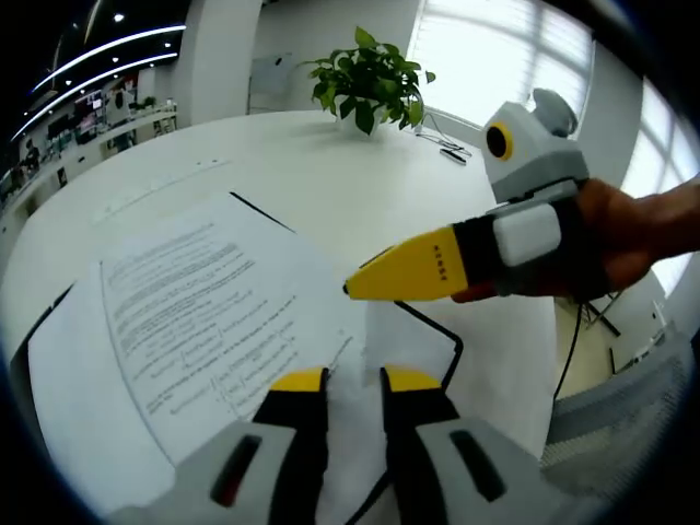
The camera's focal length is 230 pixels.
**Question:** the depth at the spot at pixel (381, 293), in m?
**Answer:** approx. 0.109 metres

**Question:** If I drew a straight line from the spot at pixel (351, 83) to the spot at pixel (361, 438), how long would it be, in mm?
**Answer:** approx. 722 millimetres

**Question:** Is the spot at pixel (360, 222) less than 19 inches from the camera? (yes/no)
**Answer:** yes

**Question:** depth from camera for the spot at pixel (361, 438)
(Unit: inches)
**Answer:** approx. 3.8 inches

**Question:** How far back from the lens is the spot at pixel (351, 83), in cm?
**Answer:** approx. 50.6 centimetres

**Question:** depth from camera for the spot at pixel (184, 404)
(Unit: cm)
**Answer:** approx. 8.6 centimetres

